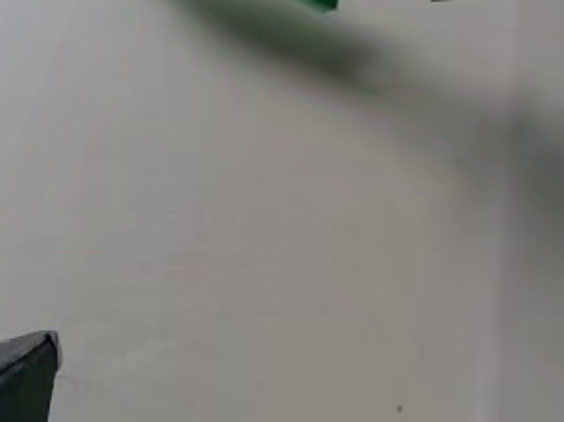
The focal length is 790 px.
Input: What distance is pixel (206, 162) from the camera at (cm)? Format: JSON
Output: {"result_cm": 32}
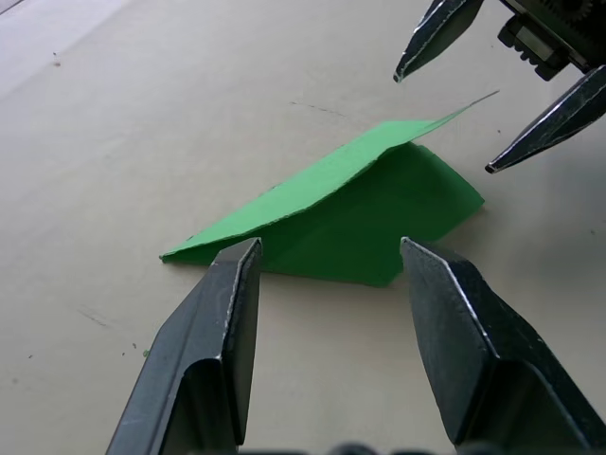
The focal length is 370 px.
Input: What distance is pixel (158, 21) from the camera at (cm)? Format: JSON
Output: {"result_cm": 25}
